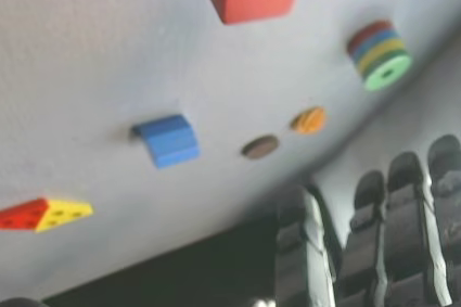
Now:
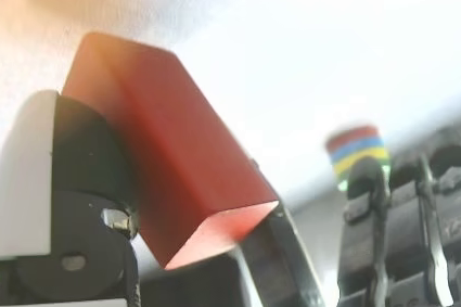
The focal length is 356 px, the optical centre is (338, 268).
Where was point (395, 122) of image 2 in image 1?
[407, 9]
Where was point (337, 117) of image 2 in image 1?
[342, 20]
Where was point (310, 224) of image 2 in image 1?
[373, 139]
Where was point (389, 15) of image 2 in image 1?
out of view
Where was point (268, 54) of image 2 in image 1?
out of view
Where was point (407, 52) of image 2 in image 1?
out of view
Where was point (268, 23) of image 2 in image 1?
out of view
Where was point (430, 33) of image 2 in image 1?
out of view
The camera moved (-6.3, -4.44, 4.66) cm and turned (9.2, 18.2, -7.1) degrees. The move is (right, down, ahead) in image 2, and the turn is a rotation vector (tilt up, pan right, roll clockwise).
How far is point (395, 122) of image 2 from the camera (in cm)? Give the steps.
In image 1: (407, 9)
Lens distortion: small
Corrected for the turn = (407, 9) rotated by (-9.2, -18.2, 7.1) degrees = (317, 95)
Shift in x = 317 - 395 = -78 px
Pixels from centre = 317 - 338 = -21 px
Depth = (focal length · move right - pixels from centre · move ahead) / shift = (356 · (-6.3) - (-21) · 4.66) / (-78) = (-2242.8 - (-97.86)) / (-78) = -2144.94 / (-78) = 27.5 cm
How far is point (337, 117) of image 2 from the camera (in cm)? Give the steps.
In image 1: (342, 20)
Lens distortion: small
Corrected for the turn = (342, 20) rotated by (-9.2, -18.2, 7.1) degrees = (257, 86)
Shift in x = 257 - 337 = -80 px
Pixels from centre = 257 - 338 = -81 px
Depth = (focal length · move right - pixels from centre · move ahead) / shift = (356 · (-6.3) - (-81) · 4.66) / (-80) = (-2242.8 - (-377.46)) / (-80) = -1865.34 / (-80) = 23.3 cm
